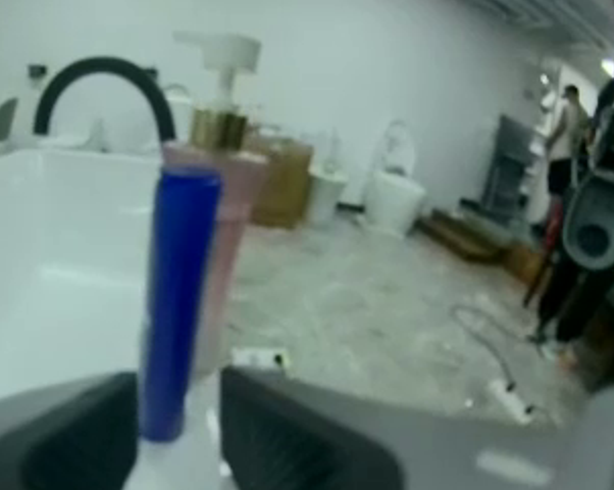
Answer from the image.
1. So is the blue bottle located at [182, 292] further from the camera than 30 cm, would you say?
No.
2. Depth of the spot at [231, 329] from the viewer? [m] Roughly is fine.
1.13 m.
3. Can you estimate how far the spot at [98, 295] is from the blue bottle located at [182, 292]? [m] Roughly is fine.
1.01 m.
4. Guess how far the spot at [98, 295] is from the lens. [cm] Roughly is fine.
90 cm.
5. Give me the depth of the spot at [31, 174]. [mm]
742 mm.
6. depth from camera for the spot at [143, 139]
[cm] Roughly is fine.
239 cm.
